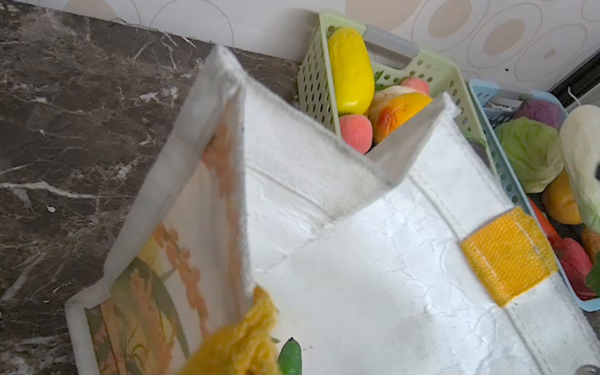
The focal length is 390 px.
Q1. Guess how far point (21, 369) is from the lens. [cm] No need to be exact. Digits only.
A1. 24

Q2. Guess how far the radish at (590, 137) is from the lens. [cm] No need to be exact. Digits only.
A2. 42

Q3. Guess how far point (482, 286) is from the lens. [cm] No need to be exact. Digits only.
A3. 22

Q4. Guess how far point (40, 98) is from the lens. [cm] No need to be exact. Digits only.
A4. 36

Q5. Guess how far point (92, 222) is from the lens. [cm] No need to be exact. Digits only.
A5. 32

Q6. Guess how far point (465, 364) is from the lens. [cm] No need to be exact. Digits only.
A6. 23

